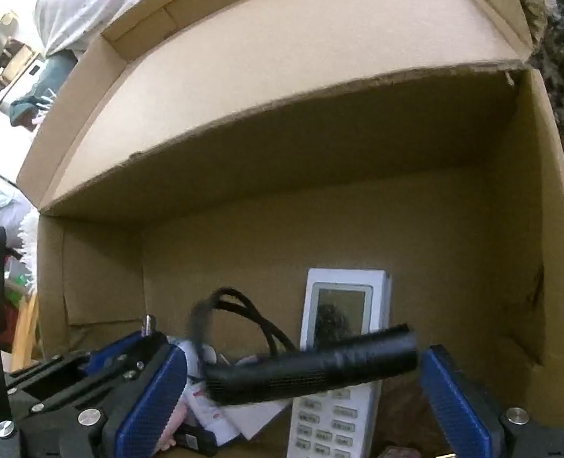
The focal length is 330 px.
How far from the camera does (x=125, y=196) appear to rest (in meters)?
0.18

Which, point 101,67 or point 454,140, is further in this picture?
point 101,67

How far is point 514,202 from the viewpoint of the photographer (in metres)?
0.12

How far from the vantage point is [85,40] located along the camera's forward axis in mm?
400

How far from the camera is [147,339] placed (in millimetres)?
189

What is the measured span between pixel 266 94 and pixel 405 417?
0.17m

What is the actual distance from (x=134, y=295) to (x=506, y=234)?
10.57 inches

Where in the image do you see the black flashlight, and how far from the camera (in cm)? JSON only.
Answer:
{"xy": [314, 374], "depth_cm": 13.2}

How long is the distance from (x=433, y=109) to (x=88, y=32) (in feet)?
1.75

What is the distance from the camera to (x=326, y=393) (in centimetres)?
15.3

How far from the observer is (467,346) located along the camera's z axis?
0.15 meters

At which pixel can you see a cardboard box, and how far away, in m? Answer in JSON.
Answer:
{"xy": [548, 275], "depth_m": 0.079}

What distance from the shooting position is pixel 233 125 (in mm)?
115

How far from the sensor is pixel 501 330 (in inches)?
5.59

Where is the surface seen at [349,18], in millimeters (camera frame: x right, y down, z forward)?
(26, -89, 116)

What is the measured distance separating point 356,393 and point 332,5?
189mm

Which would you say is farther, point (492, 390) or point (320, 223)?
point (320, 223)

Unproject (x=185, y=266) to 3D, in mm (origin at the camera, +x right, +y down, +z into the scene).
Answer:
(-74, 28, 246)
